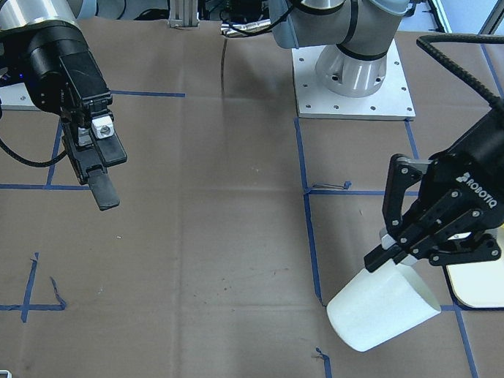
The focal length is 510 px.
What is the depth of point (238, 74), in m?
1.119
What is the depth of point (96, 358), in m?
0.804
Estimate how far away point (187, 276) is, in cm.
88.3
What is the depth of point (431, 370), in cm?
82.6
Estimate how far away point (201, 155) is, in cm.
101.5
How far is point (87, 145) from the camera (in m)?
0.518
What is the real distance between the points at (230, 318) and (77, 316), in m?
0.252
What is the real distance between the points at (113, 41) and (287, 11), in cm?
44.6
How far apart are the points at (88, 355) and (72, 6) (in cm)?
63.7
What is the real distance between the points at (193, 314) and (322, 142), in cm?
45.4
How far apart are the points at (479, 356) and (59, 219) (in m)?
0.758
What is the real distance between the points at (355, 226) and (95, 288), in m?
0.484
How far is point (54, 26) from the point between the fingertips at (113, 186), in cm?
17.1
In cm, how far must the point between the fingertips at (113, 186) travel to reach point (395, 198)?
25.9
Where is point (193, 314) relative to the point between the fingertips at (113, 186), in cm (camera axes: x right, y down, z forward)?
6.0, 18.2, 35.5
